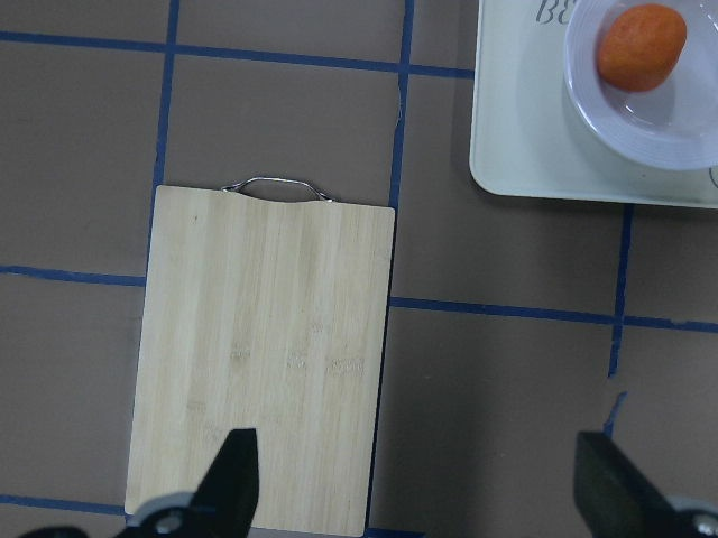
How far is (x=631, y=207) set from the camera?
0.532 m

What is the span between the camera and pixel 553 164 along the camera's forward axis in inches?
20.90

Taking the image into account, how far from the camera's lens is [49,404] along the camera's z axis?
532mm

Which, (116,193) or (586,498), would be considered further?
(116,193)

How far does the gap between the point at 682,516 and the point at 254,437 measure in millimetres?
106

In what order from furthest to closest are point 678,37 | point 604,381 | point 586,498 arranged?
point 604,381 → point 678,37 → point 586,498

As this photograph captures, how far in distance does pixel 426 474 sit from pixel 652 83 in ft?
1.471

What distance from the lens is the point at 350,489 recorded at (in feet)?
1.717

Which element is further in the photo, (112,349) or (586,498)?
(112,349)

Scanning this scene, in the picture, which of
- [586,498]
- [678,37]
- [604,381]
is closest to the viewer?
[586,498]

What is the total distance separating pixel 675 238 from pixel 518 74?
0.232 metres

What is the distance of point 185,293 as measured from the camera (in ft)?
1.707

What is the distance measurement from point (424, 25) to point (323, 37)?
104 millimetres

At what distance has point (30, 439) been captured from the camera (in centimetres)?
53.2

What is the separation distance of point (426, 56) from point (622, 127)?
0.212 m

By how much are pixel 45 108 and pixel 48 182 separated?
3.00 inches

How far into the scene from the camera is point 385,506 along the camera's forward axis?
0.533m

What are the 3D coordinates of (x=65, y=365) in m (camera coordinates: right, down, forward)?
(-0.303, 0.097, 0.532)

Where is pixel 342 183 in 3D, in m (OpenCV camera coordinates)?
(-0.020, -0.090, 0.532)

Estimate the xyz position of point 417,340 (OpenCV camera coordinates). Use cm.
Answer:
(5.7, 7.1, 53.2)

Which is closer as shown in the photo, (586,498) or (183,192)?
(586,498)

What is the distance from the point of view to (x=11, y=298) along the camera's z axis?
0.532 m

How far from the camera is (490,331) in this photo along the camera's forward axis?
1.744 feet
